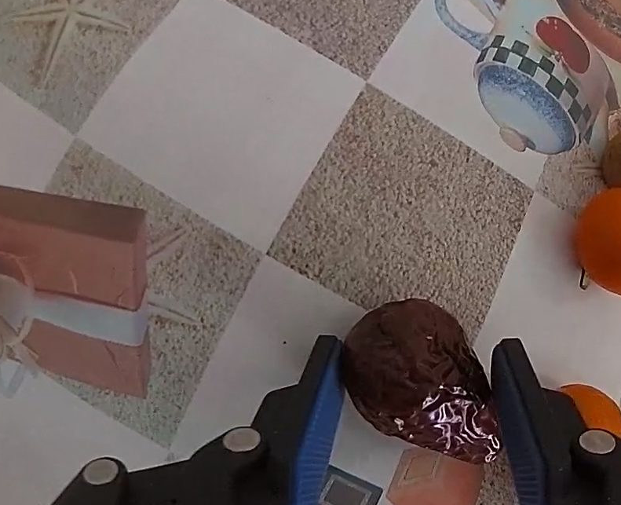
the depth at the spot at pixel (391, 211)?
Answer: 5.3 in
Which sits further from the lens, the spot at pixel (545, 76) or the spot at pixel (362, 470)?
Answer: the spot at pixel (545, 76)
Kindly provide the distance between the spot at pixel (522, 406) and the spot at pixel (504, 140).
Answer: 3.7 in
